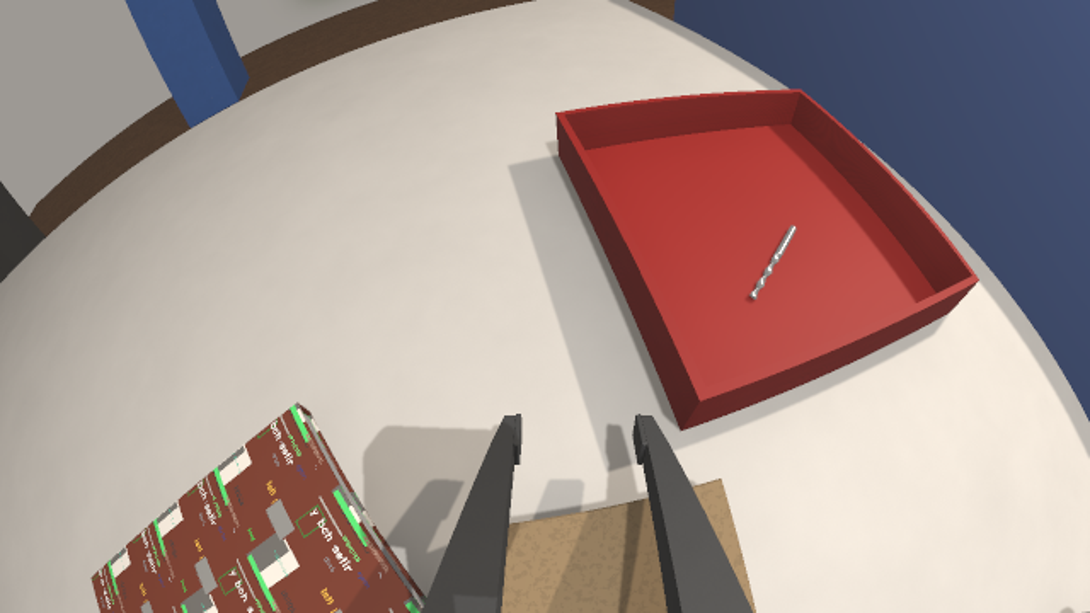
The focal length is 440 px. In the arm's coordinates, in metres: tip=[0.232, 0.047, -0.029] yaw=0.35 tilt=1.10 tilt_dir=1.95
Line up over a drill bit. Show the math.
Drill bit: pixel (774, 261)
Spot straight below the gripper: (578, 448)
Gap right in the image ≈ 0.112 m
Gap up in the image ≈ 0.095 m
Image right, in the arm's axes = (cos(yaw), sin(yaw)) = (cos(0.35), sin(0.35)) = (0.939, 0.343)
Image up, in the arm's axes = (-sin(yaw), cos(yaw)) = (-0.343, 0.939)
Move = gap right · image right + gap up · image up = 0.112 · (0.939, 0.343) + 0.095 · (-0.343, 0.939) = (0.073, 0.128) m
Goal = tip + move = (0.232, 0.047) + (0.073, 0.128) = (0.305, 0.175) m
Distance to move = √(0.073² + 0.128²) = 0.147 m
Lined up before moving (within 0.02 m)? 0.147 ≥ 0.02, so no
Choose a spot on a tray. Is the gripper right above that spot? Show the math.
Tray: pixel (729, 225)
Spot straight below the gripper: (578, 448)
Gap right in the image ≈ 0.094 m
Gap up in the image ≈ 0.126 m
Image right, in the arm's axes = (cos(yaw), sin(yaw)) = (cos(0.35), sin(0.35)) = (0.939, 0.343)
Image up, in the arm's axes = (-sin(yaw), cos(yaw)) = (-0.343, 0.939)
Move = gap right · image right + gap up · image up = 0.094 · (0.939, 0.343) + 0.126 · (-0.343, 0.939) = (0.045, 0.151) m
Goal = tip + move = (0.232, 0.047) + (0.045, 0.151) = (0.277, 0.198) m
Distance to move = √(0.045² + 0.151²) = 0.158 m
Lined up (within 0.02 m)? 0.158 ≥ 0.02, so no
